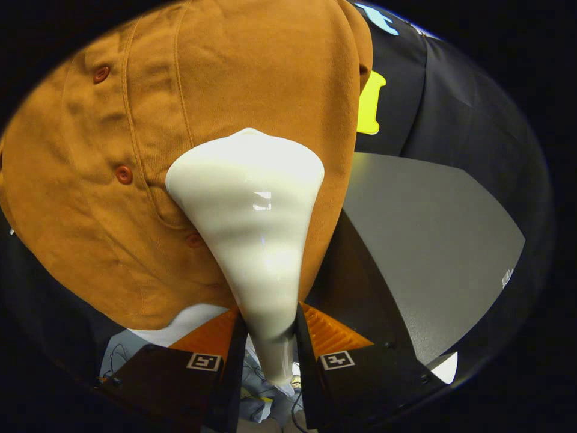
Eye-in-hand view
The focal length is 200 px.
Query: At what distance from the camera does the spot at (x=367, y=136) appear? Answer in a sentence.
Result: From where the picture was taken, the spot at (x=367, y=136) is about 0.690 meters away.
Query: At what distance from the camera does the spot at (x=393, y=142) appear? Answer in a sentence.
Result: From where the picture was taken, the spot at (x=393, y=142) is about 0.760 meters away.
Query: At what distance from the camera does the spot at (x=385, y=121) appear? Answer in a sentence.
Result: From where the picture was taken, the spot at (x=385, y=121) is about 0.659 meters away.
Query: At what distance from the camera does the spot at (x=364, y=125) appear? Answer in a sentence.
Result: From where the picture was taken, the spot at (x=364, y=125) is about 0.645 meters away.
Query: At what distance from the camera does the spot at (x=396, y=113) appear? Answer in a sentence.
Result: From where the picture was taken, the spot at (x=396, y=113) is about 0.637 meters away.
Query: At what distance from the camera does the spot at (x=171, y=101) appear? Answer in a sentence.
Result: From where the picture was taken, the spot at (x=171, y=101) is about 0.084 meters away.
